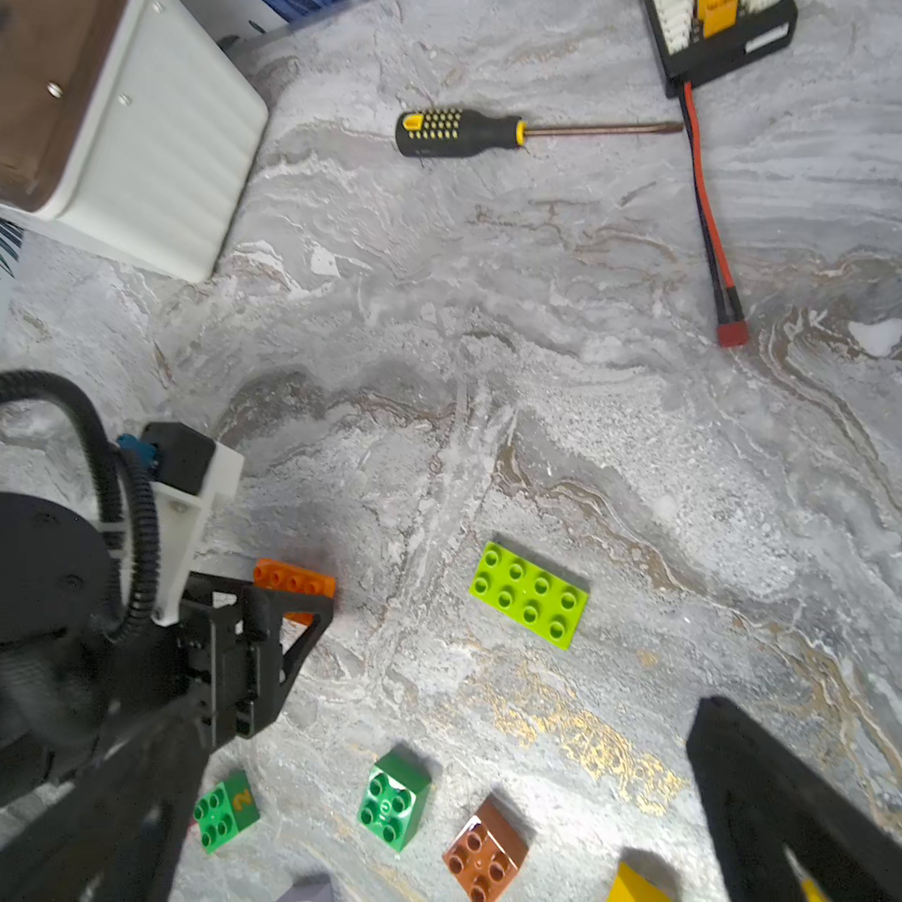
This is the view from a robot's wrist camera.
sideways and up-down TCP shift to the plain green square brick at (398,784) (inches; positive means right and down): -1.3, 8.1
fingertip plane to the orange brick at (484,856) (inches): 3.4
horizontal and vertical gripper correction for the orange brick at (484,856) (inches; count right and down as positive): 0.6, 8.5
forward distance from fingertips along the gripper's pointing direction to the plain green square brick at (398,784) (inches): 4.5
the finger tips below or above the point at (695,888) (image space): above
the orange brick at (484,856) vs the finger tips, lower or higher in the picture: lower
